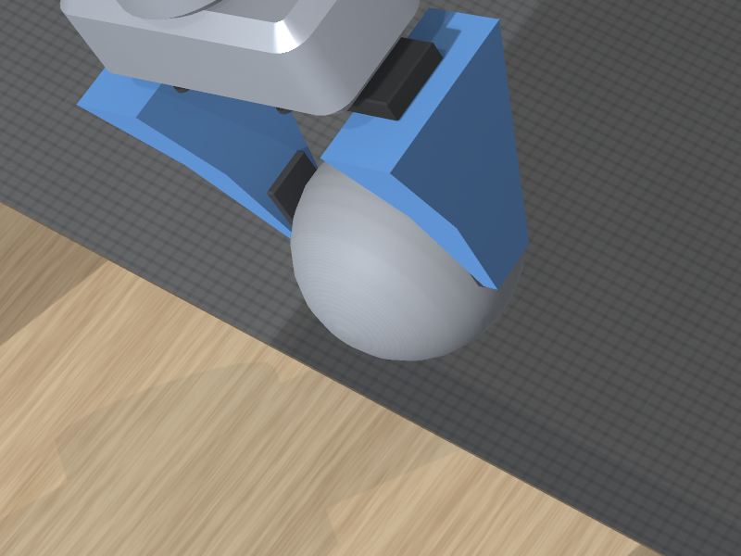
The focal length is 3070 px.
Quick one: how much further out is the surface at (735, 161) than the surface at (332, 7) in inches? The surface at (735, 161) is 59.6 inches farther back.
From this vantage point, how far off is the surface at (138, 37) in inches? Maybe 27.0 inches.
In this picture, how far from the camera is the surface at (155, 155) in inches? Estimated at 84.3 inches.
Could you work out the distance between the surface at (395, 260) and the surface at (155, 155) in inches? Close to 56.6 inches.
